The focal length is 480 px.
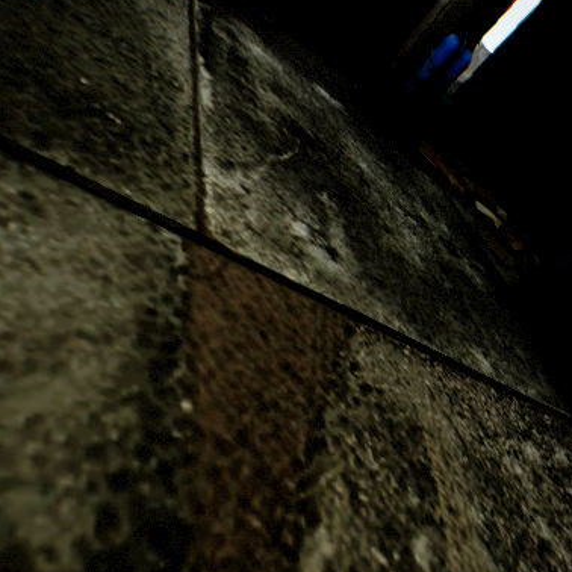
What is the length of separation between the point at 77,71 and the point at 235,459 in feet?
6.92

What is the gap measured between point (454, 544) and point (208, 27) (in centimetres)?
449

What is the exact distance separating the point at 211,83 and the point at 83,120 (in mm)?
1599

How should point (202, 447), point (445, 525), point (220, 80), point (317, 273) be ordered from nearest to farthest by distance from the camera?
point (202, 447) → point (445, 525) → point (317, 273) → point (220, 80)

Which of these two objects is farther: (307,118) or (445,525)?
(307,118)

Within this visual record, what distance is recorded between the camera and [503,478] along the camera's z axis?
8.72 ft

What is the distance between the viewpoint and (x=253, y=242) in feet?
8.57

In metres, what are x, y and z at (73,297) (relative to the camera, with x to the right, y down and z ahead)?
(-0.69, 0.05, 1.62)

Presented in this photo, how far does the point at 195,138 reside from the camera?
299cm

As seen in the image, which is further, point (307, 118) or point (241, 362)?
point (307, 118)

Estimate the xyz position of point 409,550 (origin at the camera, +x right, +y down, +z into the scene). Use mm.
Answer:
(490, 1048, 1782)

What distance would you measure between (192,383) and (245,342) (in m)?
0.38

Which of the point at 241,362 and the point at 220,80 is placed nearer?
the point at 241,362

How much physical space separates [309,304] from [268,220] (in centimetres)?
63

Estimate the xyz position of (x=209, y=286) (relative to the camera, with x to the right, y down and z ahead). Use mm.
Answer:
(-323, 13, 2116)

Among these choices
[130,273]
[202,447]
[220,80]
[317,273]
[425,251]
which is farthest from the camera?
[425,251]

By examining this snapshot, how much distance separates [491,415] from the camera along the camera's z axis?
10.3 ft

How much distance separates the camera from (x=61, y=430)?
4.21 ft

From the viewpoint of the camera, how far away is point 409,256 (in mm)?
4194

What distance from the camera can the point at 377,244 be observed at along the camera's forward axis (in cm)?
386

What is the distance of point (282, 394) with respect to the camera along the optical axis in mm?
1939

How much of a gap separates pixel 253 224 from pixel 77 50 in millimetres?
1257

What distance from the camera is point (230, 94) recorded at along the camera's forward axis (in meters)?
3.88
